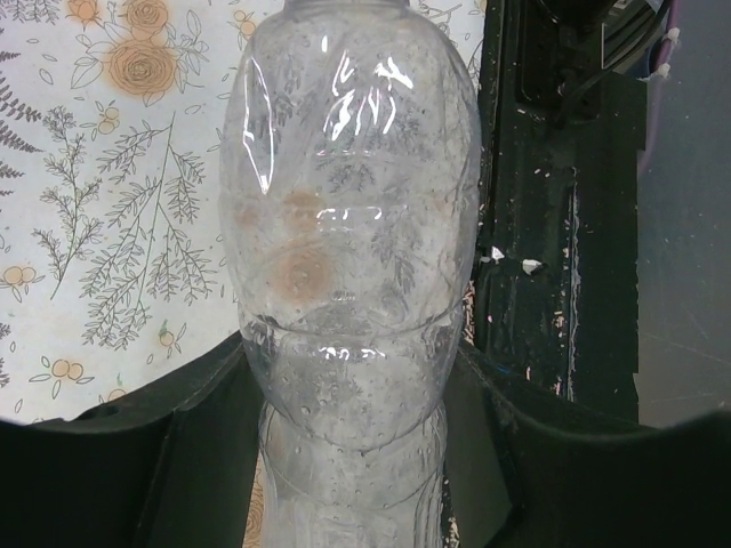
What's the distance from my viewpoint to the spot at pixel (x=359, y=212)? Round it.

Approx. 8 cm.

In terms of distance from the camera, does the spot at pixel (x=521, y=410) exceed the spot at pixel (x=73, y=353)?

No.

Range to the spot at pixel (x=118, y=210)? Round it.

Approx. 27 cm.

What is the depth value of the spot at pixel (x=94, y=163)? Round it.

Approx. 28 cm.

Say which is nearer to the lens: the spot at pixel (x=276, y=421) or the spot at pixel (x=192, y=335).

The spot at pixel (x=276, y=421).

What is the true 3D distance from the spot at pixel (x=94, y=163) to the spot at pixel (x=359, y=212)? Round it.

Approx. 26 cm.

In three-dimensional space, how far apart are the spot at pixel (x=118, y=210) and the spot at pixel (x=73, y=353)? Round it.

Approx. 9 cm.

